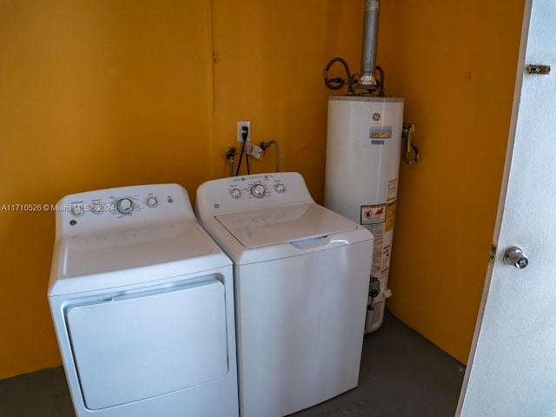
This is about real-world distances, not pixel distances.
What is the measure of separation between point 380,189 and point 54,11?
158cm

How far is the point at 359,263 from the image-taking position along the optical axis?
162 cm

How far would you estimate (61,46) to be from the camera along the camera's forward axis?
1.64 m

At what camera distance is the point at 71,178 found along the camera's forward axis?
1.78 metres

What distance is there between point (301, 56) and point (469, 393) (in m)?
1.65

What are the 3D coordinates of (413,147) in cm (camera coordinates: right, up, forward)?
(70, 32, 210)

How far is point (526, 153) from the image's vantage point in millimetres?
1015

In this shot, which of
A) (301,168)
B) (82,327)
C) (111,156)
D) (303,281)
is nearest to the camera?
(82,327)

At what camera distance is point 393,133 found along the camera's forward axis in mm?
1906

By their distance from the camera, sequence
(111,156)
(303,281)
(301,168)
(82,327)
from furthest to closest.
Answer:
(301,168)
(111,156)
(303,281)
(82,327)

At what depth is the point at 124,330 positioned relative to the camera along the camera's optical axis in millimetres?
1287

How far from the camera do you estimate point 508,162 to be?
102 cm

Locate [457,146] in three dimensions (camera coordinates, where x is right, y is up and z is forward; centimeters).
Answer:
(83, 29, 188)

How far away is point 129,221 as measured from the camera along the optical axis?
65.6 inches

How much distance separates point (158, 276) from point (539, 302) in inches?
45.0

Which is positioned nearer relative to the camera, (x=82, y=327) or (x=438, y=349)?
(x=82, y=327)

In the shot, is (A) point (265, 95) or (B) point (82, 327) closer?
(B) point (82, 327)

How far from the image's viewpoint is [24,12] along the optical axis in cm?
156

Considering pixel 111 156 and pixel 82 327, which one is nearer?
pixel 82 327

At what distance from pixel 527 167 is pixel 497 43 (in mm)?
880

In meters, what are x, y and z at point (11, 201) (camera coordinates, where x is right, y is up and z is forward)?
(-1.12, 0.03, 1.72)

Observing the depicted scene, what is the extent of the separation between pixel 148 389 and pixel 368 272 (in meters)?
0.93

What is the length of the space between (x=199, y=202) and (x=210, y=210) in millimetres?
68
